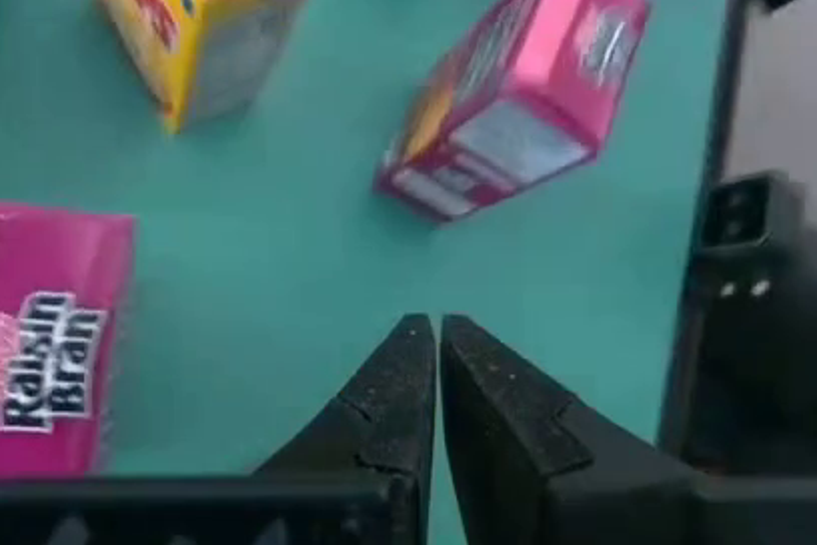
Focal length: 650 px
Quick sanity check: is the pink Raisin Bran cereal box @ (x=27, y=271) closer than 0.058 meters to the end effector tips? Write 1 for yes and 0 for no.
0
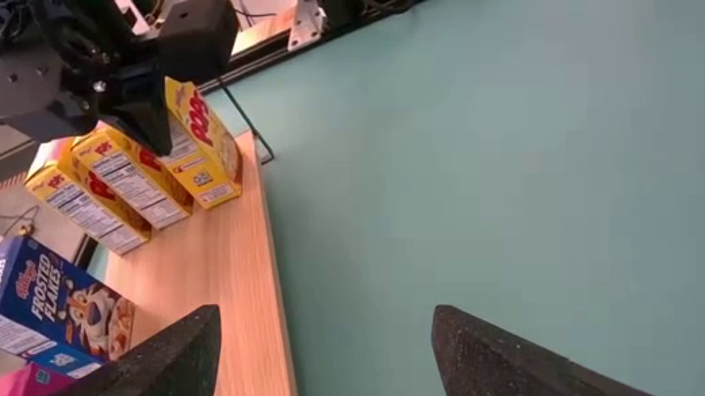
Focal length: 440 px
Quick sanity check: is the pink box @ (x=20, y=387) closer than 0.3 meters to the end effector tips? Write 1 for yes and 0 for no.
1
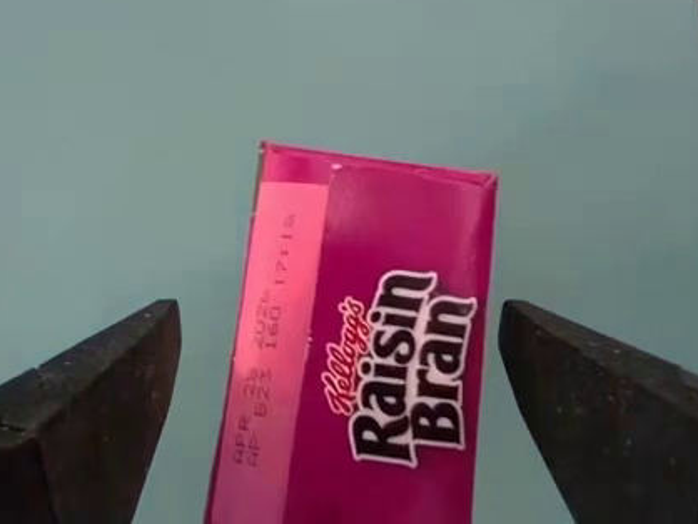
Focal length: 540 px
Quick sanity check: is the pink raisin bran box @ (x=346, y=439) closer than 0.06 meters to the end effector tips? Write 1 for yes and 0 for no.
1
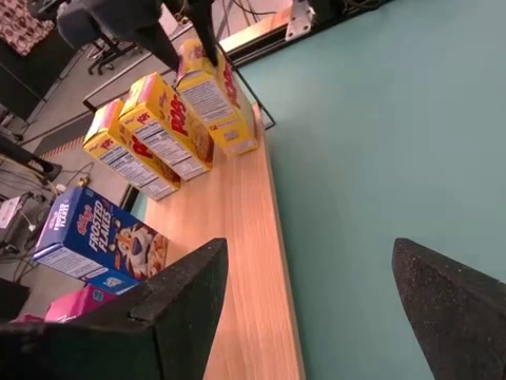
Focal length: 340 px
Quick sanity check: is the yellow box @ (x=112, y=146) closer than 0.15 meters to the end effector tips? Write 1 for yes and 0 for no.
0
